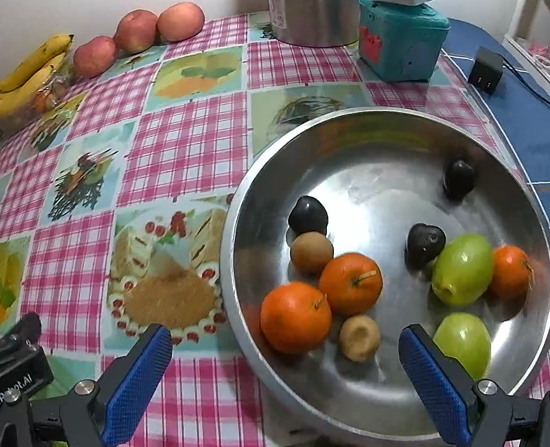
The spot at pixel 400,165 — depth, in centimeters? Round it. roughly 21 cm
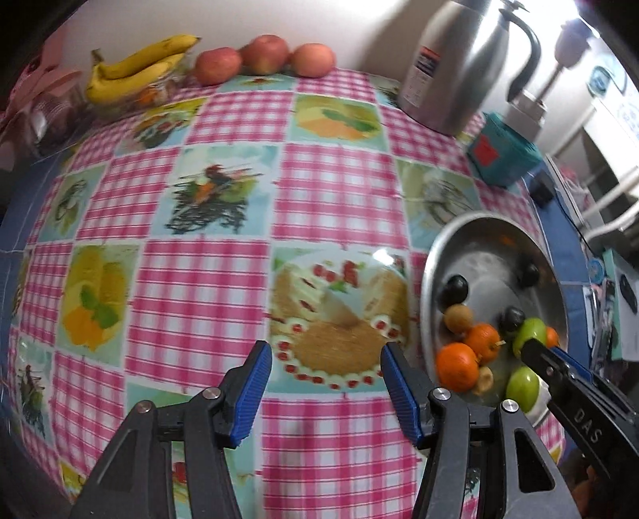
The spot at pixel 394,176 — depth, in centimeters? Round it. roughly 24 cm
